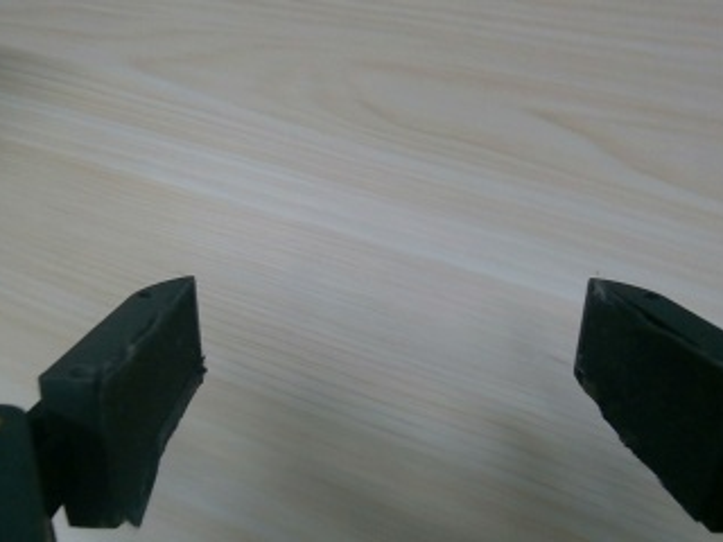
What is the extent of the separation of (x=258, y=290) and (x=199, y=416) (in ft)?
0.12

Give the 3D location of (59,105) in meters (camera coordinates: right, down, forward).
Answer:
(-0.116, -0.064, 0.184)

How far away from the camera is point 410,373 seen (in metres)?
0.13

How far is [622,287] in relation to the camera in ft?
0.29

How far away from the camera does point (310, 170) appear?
16.2 centimetres

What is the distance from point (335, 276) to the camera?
0.14 metres

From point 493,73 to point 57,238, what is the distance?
16.1cm

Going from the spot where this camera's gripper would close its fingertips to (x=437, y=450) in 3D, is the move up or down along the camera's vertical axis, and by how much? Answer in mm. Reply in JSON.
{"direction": "down", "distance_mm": 34}

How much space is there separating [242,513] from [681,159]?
165mm

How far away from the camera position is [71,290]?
14.2 cm

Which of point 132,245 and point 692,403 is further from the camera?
point 132,245

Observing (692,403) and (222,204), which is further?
(222,204)

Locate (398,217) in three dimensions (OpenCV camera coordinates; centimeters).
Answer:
(1.1, -1.6, 15.1)

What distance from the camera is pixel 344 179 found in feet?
0.52

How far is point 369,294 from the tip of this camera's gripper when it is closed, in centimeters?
2.6

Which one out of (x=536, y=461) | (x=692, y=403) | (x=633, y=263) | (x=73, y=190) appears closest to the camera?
(x=692, y=403)

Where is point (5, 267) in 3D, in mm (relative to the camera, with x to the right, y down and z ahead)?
(-110, -1, 146)

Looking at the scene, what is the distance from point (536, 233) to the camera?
5.78 inches

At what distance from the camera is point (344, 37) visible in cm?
19.7

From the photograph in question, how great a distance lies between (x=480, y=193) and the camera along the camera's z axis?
0.15 metres

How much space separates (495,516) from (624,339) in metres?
0.05

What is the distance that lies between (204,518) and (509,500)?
2.73 inches

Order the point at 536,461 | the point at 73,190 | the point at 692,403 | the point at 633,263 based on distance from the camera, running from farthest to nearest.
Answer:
1. the point at 73,190
2. the point at 633,263
3. the point at 536,461
4. the point at 692,403

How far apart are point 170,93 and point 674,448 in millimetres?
188

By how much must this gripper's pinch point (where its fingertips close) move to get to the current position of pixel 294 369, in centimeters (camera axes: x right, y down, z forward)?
(-2.2, 1.7, 1.5)

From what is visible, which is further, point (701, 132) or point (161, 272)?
point (701, 132)

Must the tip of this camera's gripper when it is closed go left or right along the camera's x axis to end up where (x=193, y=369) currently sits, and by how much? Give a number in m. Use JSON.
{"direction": "left", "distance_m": 0.035}
